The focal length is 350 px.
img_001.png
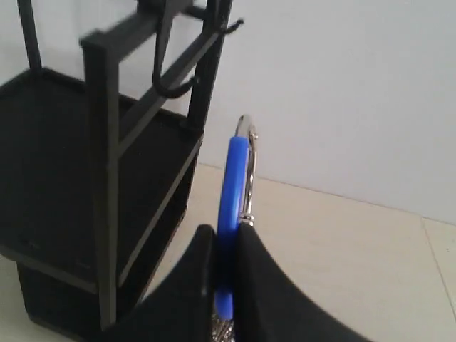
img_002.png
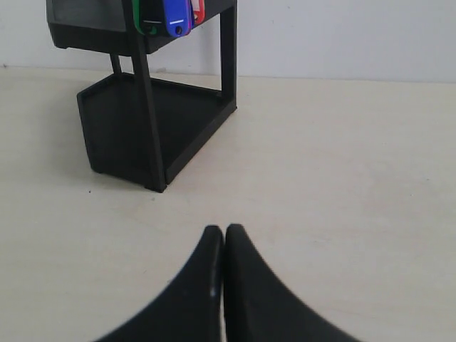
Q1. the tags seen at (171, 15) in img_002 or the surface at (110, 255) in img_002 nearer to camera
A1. tags seen at (171, 15) in img_002

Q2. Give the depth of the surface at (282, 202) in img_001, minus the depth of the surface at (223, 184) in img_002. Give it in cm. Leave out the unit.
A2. 20.0

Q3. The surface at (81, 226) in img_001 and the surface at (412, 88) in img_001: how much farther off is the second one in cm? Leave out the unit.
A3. 17.6

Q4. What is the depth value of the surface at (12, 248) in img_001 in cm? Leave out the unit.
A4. 27.8

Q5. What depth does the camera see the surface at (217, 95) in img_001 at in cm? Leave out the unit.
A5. 53.0

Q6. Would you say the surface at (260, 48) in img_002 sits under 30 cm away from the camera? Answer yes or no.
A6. no

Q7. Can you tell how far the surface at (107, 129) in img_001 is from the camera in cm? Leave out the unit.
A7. 16.5

